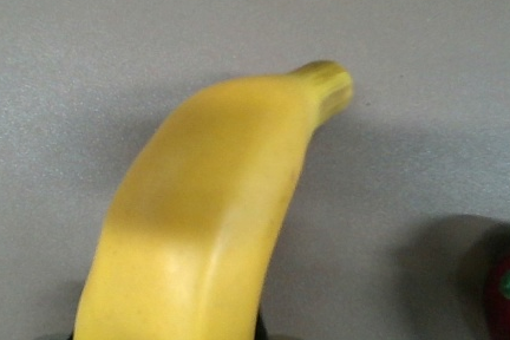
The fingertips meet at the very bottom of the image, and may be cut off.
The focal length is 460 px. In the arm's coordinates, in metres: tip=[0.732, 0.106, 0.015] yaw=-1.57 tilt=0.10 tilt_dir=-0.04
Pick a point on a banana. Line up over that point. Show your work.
Banana: pixel (167, 316)
Where the gripper would land: (176, 330)
Error right in the image ≈ 0.002 m
Error up in the image ≈ 0.026 m
Image right, in the arm's axes = (cos(yaw), sin(yaw)) = (cos(-1.57), sin(-1.57)) = (0.001, -1.000)
Image up, in the arm's axes = (-sin(yaw), cos(yaw)) = (1.000, 0.001)
Move = error right × image right + error up × image up = 0.002 × (0.001, -1.000) + 0.026 × (1.000, 0.001) = (0.026, -0.002) m
Target = tip + move = (0.732, 0.106) + (0.026, -0.002) = (0.758, 0.104) m
Distance to move = √(0.026² + (-0.002)²) = 0.026 m
Lined up to begin with (within 0.02 m)? 0.026 ≥ 0.02, so no
